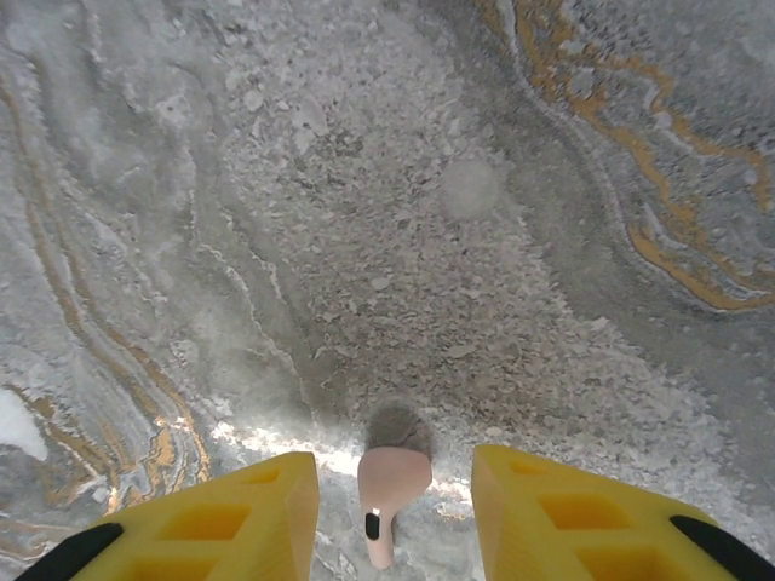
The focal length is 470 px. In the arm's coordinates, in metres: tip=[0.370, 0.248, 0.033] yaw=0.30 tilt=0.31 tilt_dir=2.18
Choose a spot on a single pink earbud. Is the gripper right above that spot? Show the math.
Single pink earbud: at (394, 476)
Spot straight below the gripper: (400, 439)
Offset right in the picture ≈ -0.001 m
Offset up in the picture ≈ -0.006 m
Picture right, in the arm's axes = (cos(yaw), sin(yaw)) = (cos(0.30), sin(0.30)) = (0.955, 0.296)
Picture up, in the arm's axes = (-sin(yaw), cos(yaw)) = (-0.296, 0.955)
Move = offset right · picture right + offset up · picture up = -0.001 · (0.955, 0.296) + (-0.006) · (-0.296, 0.955) = (0.001, -0.006) m
Goal = tip + move = (0.370, 0.248) + (0.001, -0.006) = (0.371, 0.242) m
Distance to move = √(0.001² + (-0.006)²) = 0.006 m
Lined up (within 0.02 m)? 0.006 < 0.02, so yes
